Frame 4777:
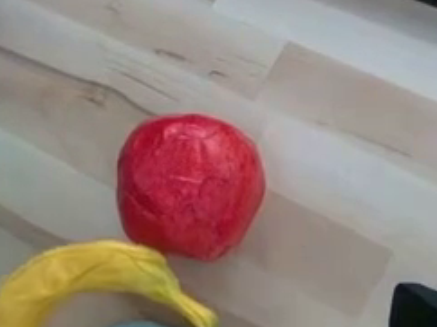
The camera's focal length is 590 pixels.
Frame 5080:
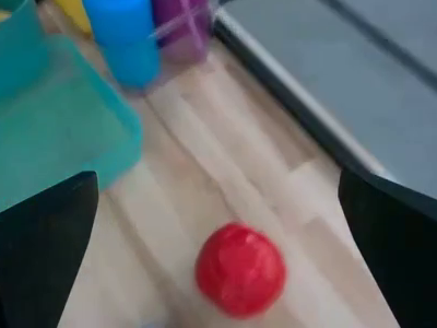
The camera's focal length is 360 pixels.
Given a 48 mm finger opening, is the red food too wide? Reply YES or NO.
YES

